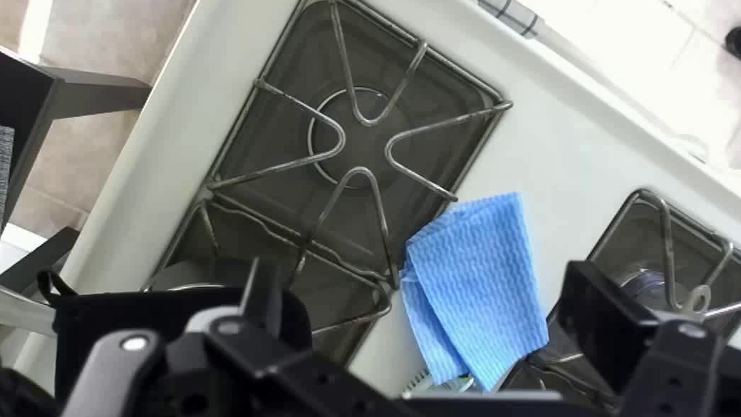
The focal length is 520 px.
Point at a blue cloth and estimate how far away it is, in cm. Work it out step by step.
Position in the image: (468, 282)
Endpoints: (407, 310), (535, 284)
Apparent size = sqrt((535 - 407)^2 + (310 - 284)^2) = 131 px
Actual size ≈ 13.8 cm
Depth = focal length * actual size / apparent size = 520 * 13.8 / 131 = 54.8 cm
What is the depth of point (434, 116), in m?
0.505
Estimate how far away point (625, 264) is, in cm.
57.5
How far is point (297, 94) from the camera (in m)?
0.480
